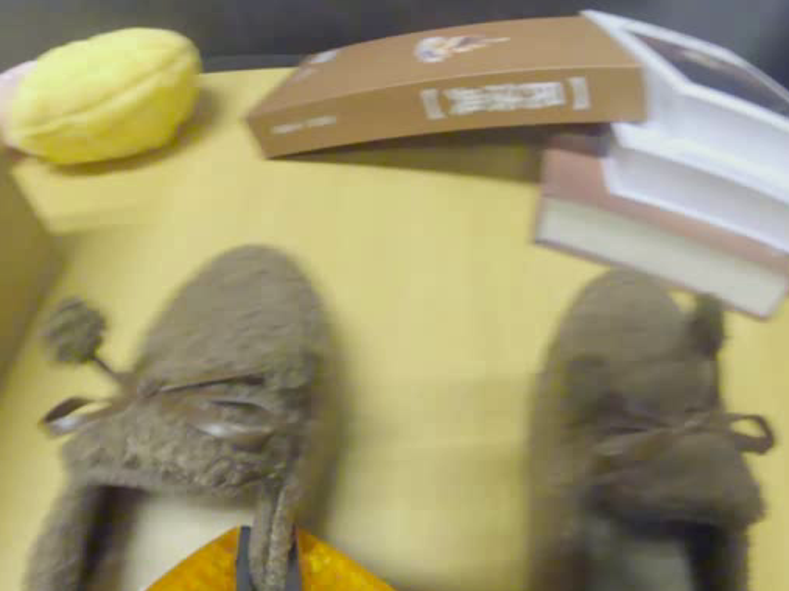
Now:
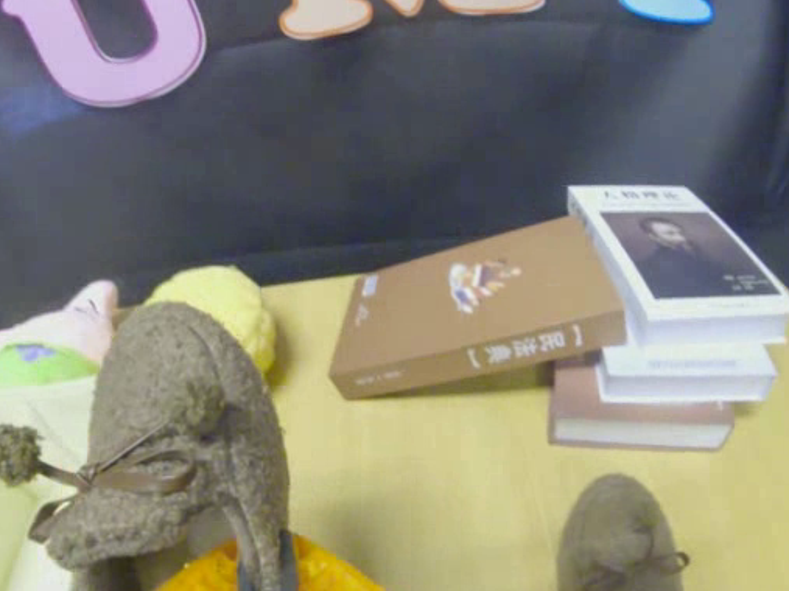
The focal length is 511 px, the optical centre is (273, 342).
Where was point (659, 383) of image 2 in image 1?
[690, 184]
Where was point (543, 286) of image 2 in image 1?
[537, 48]
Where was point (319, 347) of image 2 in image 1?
[251, 123]
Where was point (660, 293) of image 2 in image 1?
[694, 80]
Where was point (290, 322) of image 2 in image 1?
[226, 103]
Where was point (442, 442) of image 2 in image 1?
[379, 219]
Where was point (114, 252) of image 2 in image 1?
hidden
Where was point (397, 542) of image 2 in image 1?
hidden
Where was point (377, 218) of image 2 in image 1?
[359, 29]
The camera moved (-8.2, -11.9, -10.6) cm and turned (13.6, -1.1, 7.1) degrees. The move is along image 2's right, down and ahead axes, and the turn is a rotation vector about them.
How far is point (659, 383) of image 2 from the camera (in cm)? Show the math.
Match in image 1: (690, 184)
Lens distortion: too large to triangulate
Estimated depth ~ 32.5 cm
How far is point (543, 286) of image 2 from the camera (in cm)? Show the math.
Match in image 1: (537, 48)
Lens distortion: too large to triangulate
Estimated depth ~ 39.9 cm
